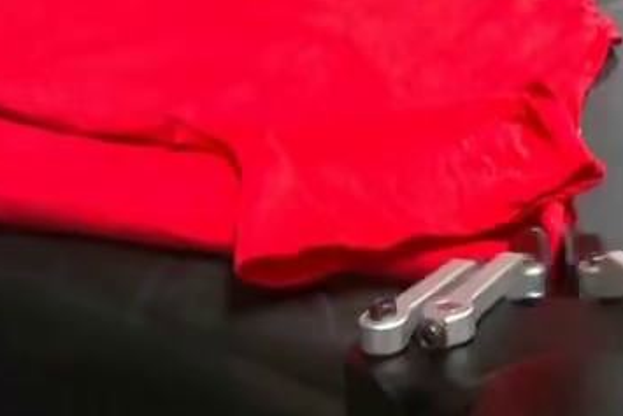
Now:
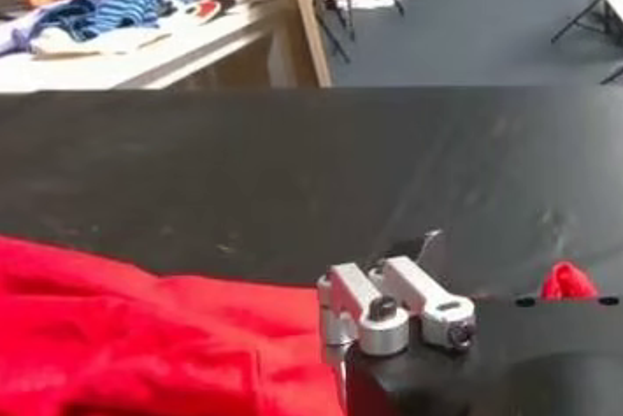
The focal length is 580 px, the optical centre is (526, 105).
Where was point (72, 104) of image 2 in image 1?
out of view
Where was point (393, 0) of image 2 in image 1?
out of view
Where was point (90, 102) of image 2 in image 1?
out of view
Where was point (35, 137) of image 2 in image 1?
out of view
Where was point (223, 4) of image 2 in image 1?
out of view
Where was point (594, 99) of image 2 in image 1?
out of view
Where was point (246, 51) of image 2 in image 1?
out of view
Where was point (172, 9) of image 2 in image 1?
out of view
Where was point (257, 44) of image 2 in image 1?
out of view
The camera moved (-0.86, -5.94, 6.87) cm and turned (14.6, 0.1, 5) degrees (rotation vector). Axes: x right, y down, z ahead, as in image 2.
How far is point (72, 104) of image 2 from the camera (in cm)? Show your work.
Same point in image 1: out of view, so can't triangulate
Estimated depth ≈ 67.9 cm
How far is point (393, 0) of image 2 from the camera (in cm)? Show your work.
Same point in image 1: out of view, so can't triangulate
Estimated depth ≈ 457.5 cm
